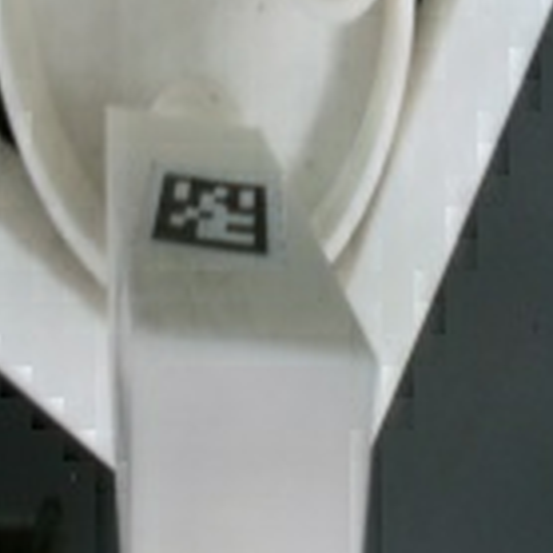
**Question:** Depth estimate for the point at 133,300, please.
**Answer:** Somewhere near 93 mm.

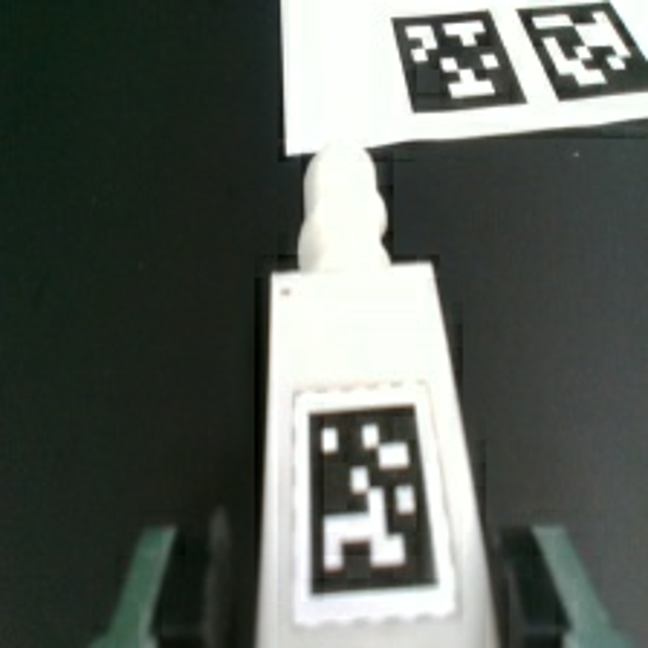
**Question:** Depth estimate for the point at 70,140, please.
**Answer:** Somewhere near 183 mm.

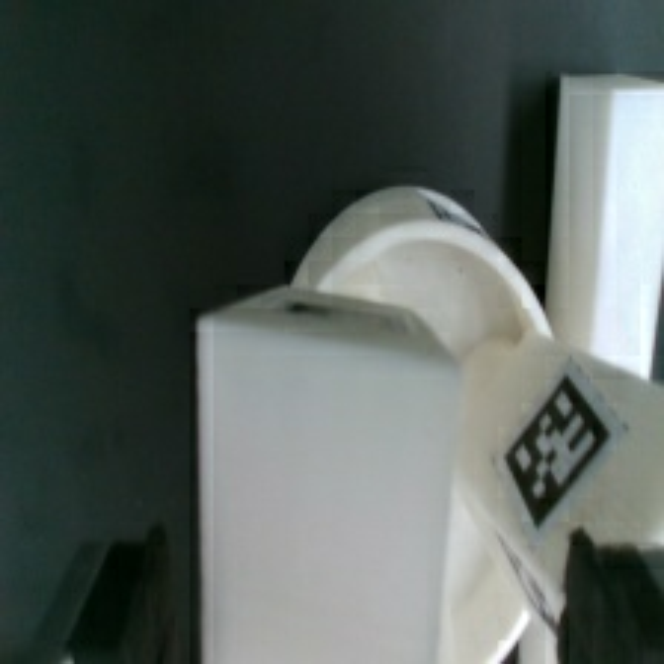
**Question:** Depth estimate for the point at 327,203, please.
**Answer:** Somewhere near 162 mm.

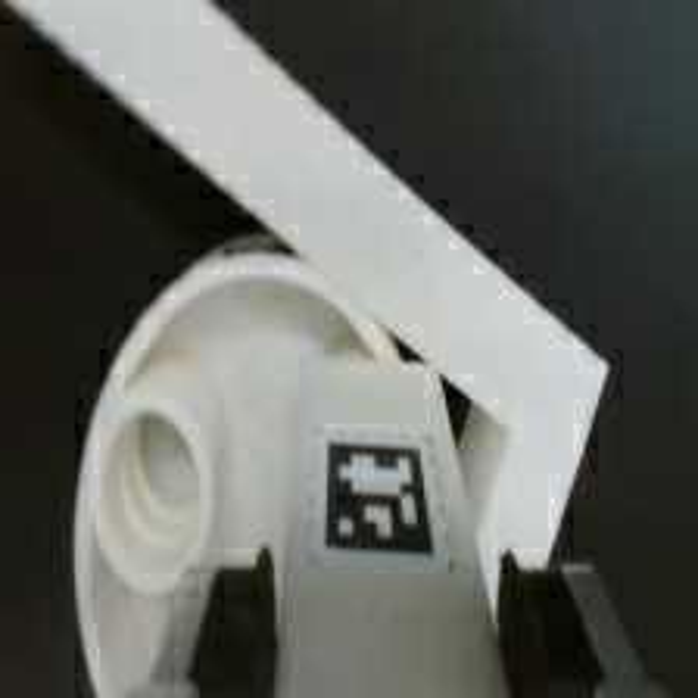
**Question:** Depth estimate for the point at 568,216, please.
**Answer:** Somewhere near 159 mm.

